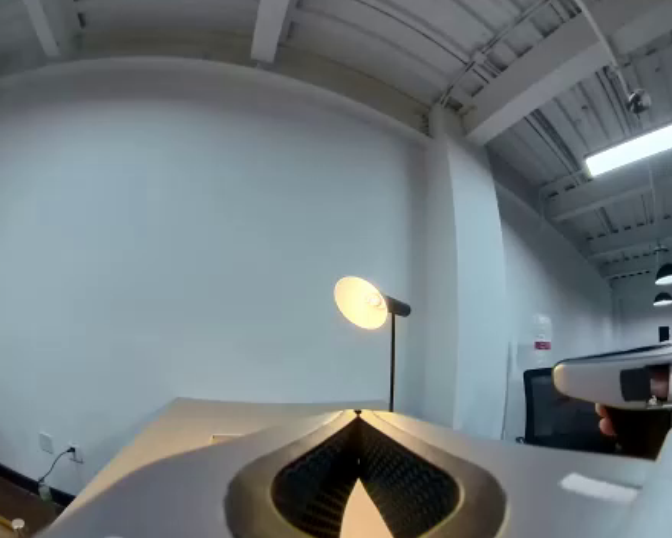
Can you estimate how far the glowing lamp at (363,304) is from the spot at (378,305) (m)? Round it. 0.04m
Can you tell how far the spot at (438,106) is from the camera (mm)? 1684mm
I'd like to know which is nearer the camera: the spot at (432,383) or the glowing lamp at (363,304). the glowing lamp at (363,304)
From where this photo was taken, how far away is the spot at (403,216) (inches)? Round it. 58in
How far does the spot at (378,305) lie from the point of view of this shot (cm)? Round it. 53cm
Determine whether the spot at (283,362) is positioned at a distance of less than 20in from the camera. no
